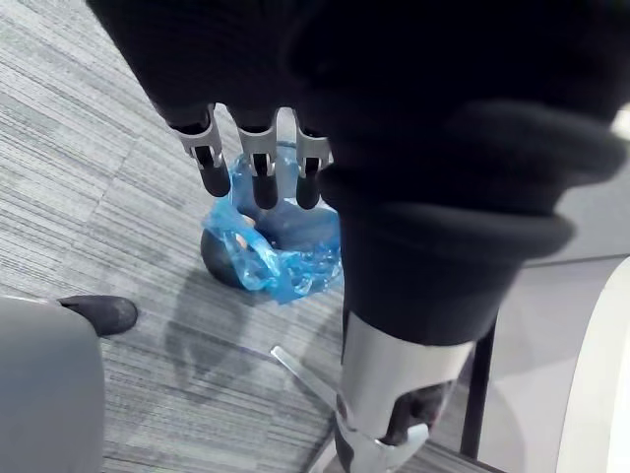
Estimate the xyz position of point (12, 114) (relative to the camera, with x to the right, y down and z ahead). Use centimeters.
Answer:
(-50.1, -21.2, 46.9)

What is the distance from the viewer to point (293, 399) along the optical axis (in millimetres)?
643

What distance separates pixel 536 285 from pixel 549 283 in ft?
0.129

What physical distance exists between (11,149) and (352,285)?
662mm

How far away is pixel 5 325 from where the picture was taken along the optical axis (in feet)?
0.474

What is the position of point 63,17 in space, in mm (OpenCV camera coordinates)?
(-464, -410, 518)

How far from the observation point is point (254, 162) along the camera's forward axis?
6.78 inches

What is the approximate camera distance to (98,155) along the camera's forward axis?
520 millimetres

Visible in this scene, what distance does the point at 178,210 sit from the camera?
22.53 inches

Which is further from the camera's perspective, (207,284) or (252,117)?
(207,284)

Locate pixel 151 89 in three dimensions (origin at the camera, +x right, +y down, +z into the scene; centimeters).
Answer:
(-4.9, -4.5, 8.5)

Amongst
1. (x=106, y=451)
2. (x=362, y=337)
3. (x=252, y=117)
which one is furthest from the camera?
(x=106, y=451)

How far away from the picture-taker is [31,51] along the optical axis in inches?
19.27

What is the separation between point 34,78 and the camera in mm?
489

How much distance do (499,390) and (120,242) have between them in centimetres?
108.7

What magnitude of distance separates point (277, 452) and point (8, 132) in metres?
0.746

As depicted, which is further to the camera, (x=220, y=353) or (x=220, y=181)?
(x=220, y=353)

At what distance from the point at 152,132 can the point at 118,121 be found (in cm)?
5.4

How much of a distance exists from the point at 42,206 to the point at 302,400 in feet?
1.966

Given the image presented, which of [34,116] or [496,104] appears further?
[34,116]

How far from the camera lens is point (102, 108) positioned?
1.740 feet

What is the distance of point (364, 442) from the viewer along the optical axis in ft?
0.269

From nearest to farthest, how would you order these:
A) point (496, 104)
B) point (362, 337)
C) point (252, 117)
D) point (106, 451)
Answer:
point (496, 104) < point (362, 337) < point (252, 117) < point (106, 451)
